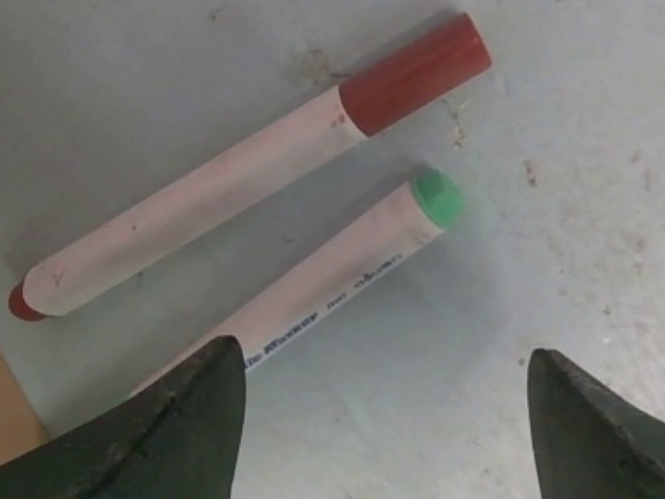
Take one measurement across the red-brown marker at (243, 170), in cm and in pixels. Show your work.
Physical size ≈ 1.3 cm
Endpoints: (231, 149), (261, 200)
Size in the image = √((261 − 231)² + (200 − 149)²) = 59 px
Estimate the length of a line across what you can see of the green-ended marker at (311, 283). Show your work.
Physical size ≈ 1.3 cm
Endpoints: (298, 266), (332, 310)
Size in the image = √((332 − 298)² + (310 − 266)²) = 56 px
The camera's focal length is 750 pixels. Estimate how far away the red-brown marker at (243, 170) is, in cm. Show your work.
Distance = focal length × physical size ÷ size in the image = 750 × 1.3 ÷ 59 = 16.5 cm
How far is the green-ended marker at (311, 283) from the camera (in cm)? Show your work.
Distance = focal length × physical size ÷ size in the image = 750 × 1.3 ÷ 56 = 17.4 cm
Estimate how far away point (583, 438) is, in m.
0.106
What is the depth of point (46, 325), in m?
0.185
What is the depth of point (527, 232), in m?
0.164
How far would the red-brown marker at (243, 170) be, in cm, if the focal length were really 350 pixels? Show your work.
Distance = focal length × physical size ÷ size in the image = 350 × 1.3 ÷ 59 = 7.7 cm
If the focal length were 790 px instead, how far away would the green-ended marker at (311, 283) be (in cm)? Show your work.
Distance = focal length × physical size ÷ size in the image = 790 × 1.3 ÷ 56 = 18.3 cm
